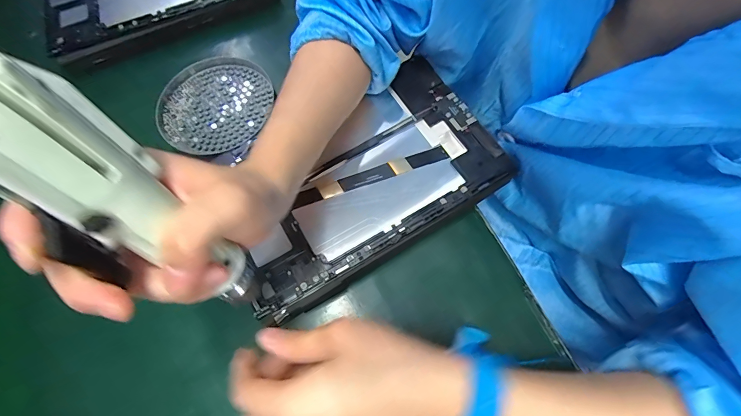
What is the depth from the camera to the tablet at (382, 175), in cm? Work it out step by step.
Opposite edges: (253, 308), (475, 117)
Physical size parallel to the image plane: about 25.4 cm
Apparent size = sqrt((475 - 253)^2 + (308 - 117)^2) = 293 px
Focal length: about 380 px
Depth = focal length * physical size / apparent size = 380 * 25.4 / 293 = 32.9 cm
